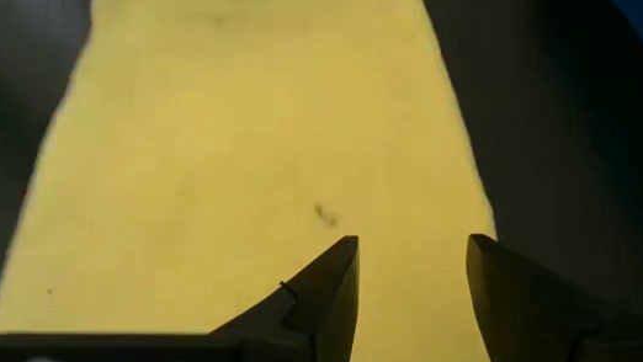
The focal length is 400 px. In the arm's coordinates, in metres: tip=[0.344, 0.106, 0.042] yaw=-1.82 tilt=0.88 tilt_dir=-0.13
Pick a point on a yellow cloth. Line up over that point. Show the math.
Yellow cloth: at (255, 138)
Going straight down, the gripper lands at: (420, 297)
Offset right in the picture ≈ -0.077 m
Offset up in the picture ≈ 0.079 m
Picture right, in the arm's axes = (cos(yaw), sin(yaw)) = (cos(-1.82), sin(-1.82)) = (-0.247, -0.969)
Picture up, in the arm's axes = (-sin(yaw), cos(yaw)) = (0.969, -0.247)
Move = offset right × picture right + offset up × picture up = -0.077 × (-0.247, -0.969) + 0.079 × (0.969, -0.247) = (0.096, 0.055) m
Target = tip + move = (0.344, 0.106) + (0.096, 0.055) = (0.440, 0.161) m
Length of the move = √(0.096² + 0.055²) = 0.111 m
Lined up before moving (within 0.02 m)? 0.111 ≥ 0.02, so no
